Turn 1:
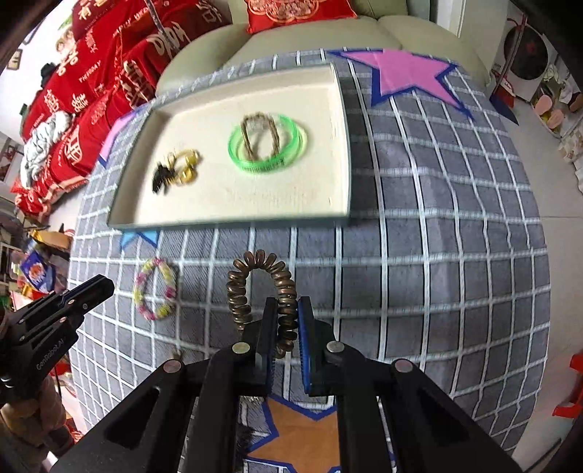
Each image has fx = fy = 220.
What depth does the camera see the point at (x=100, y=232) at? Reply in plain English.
In camera coordinates, the point at (x=100, y=232) has a depth of 27.4 cm.
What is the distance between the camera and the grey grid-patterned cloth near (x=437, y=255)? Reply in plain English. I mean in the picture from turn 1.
The grey grid-patterned cloth near (x=437, y=255) lies at roughly 16.3 cm from the camera.
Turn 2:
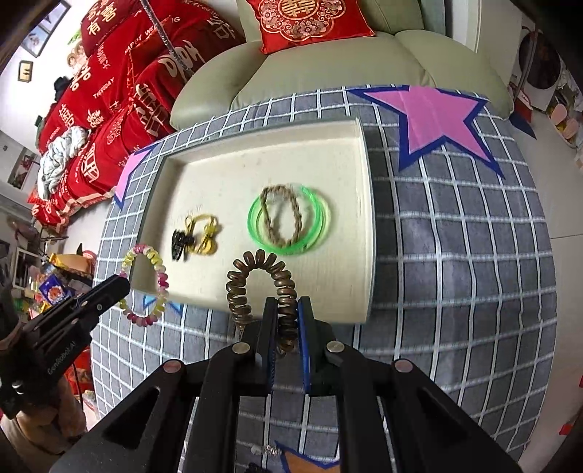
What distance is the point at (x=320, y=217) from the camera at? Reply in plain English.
The photo places the point at (x=320, y=217) at a depth of 21.0 cm.
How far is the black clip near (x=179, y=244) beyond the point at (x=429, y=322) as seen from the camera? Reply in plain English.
The difference in camera distance, the black clip near (x=179, y=244) minus the point at (x=429, y=322), is 9.0 cm.
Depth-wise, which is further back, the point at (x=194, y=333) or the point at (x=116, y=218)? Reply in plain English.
Of the point at (x=194, y=333) and the point at (x=116, y=218), the one with the larger depth is the point at (x=116, y=218).
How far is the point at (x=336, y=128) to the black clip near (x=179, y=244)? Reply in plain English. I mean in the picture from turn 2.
The straight-line distance between the point at (x=336, y=128) and the black clip near (x=179, y=244) is 23.2 cm.
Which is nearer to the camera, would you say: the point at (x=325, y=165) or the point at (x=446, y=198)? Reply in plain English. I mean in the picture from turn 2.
When the point at (x=325, y=165) and the point at (x=446, y=198) are compared by distance to the camera, the closer is the point at (x=446, y=198).
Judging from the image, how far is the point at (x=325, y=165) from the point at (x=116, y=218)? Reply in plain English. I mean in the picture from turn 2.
The real-world distance between the point at (x=325, y=165) and the point at (x=116, y=218) is approximately 40.6 cm.
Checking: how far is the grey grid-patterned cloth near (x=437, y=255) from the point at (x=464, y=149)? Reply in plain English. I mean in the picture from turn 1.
As the crow flies, the grey grid-patterned cloth near (x=437, y=255) to the point at (x=464, y=149) is 14.0 cm.
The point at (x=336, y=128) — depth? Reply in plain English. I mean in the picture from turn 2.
The estimated depth of the point at (x=336, y=128) from the camera is 22.7 cm.
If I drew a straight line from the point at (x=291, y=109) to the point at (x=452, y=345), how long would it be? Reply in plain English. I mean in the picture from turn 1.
The Euclidean distance from the point at (x=291, y=109) to the point at (x=452, y=345) measures 30.1 cm.
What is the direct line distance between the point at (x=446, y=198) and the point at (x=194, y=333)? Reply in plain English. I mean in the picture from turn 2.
Between the point at (x=446, y=198) and the point at (x=194, y=333), the distance is 31.6 cm.
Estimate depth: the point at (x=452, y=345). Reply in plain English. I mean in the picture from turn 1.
In camera coordinates, the point at (x=452, y=345) has a depth of 14.2 cm.
